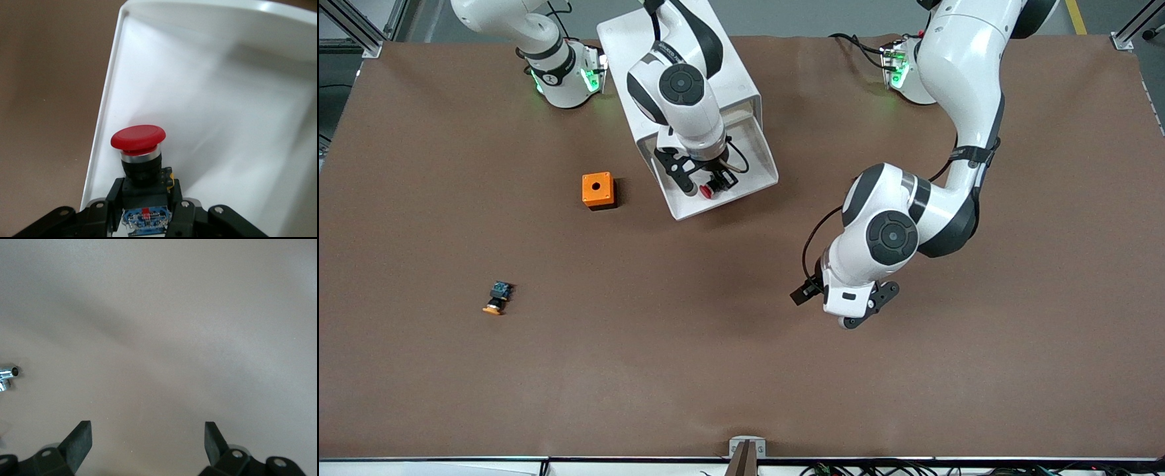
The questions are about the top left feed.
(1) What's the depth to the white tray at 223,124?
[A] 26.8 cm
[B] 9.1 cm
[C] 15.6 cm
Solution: C
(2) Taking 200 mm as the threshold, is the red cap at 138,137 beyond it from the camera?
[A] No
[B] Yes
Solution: A
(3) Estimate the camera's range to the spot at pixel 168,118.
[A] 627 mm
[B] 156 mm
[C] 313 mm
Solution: B
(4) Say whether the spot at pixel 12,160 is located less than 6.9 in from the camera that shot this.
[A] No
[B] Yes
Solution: A
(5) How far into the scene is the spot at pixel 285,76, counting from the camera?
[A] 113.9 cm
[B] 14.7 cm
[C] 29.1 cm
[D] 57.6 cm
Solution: B
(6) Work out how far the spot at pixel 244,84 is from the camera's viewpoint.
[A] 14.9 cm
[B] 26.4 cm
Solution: A
